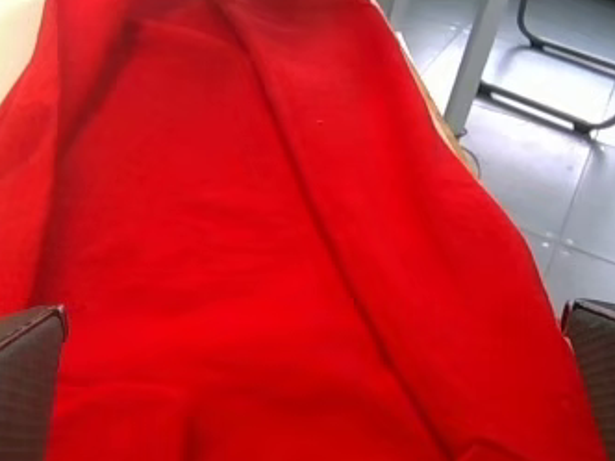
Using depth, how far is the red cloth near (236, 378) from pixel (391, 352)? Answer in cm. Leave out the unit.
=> 4.5
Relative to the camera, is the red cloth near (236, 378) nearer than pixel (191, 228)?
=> Yes.
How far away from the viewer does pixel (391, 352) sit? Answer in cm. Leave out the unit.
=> 20.3
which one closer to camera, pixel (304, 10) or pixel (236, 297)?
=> pixel (236, 297)
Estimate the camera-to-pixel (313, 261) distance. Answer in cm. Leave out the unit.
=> 23.3
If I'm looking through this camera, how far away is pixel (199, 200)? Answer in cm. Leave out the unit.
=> 24.9
